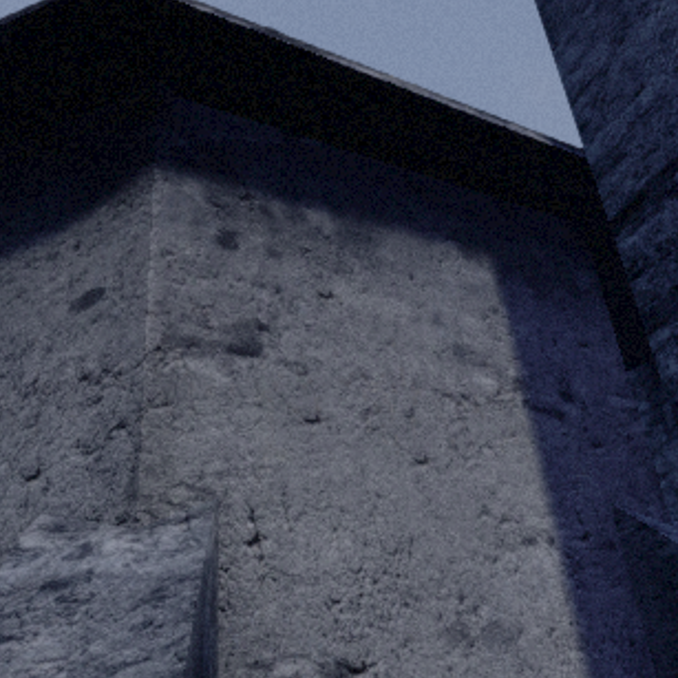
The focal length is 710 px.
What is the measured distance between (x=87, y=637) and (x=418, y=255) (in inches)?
105

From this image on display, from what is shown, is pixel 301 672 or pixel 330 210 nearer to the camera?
pixel 301 672

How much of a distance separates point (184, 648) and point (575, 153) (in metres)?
3.48

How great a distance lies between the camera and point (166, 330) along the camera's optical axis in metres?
3.25

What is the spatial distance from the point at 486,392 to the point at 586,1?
2546 millimetres

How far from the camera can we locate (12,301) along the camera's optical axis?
3.70m

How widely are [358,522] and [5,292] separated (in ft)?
6.69

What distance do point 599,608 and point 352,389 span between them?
1.69 m

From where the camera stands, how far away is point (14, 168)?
4.20 meters

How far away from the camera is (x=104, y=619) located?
2.25 metres

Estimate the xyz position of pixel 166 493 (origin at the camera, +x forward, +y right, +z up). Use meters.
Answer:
(2.89, -0.63, -0.60)

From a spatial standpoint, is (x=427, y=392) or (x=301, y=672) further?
(x=427, y=392)

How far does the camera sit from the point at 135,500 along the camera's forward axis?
2.84 metres

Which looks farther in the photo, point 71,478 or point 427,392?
point 427,392

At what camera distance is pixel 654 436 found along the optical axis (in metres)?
6.25

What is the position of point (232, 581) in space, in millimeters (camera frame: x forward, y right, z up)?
(2805, -381, -937)

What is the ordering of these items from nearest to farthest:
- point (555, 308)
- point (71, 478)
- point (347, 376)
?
1. point (71, 478)
2. point (347, 376)
3. point (555, 308)

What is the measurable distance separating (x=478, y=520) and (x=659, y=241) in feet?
5.55

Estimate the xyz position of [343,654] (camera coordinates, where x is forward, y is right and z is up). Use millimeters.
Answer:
(2812, 35, -1259)

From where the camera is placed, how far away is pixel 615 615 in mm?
3412

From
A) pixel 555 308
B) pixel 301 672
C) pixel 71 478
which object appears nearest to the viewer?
pixel 301 672

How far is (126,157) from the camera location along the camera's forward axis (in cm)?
381

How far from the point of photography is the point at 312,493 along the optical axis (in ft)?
10.2
